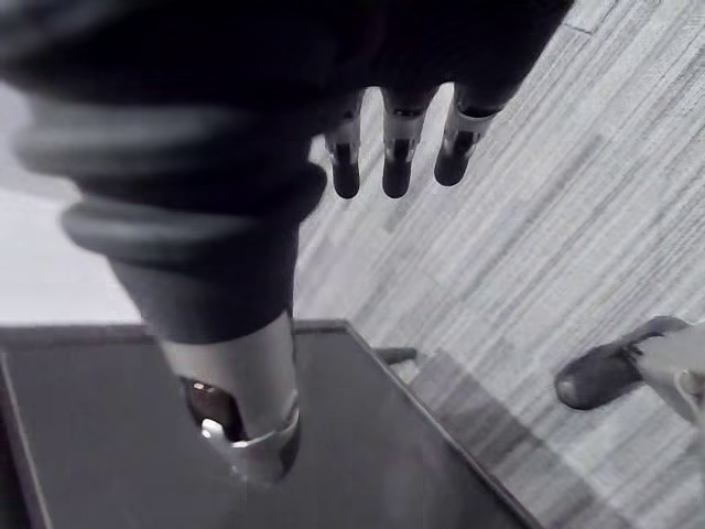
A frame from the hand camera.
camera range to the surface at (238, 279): 2.4 in.
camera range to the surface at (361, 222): 31.2 in.
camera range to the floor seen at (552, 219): 22.3 in.
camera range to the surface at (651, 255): 19.3 in.
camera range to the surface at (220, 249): 2.2 in.
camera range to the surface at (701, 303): 18.0 in.
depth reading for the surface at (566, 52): 22.9 in.
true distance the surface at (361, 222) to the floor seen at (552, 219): 15.3 in.
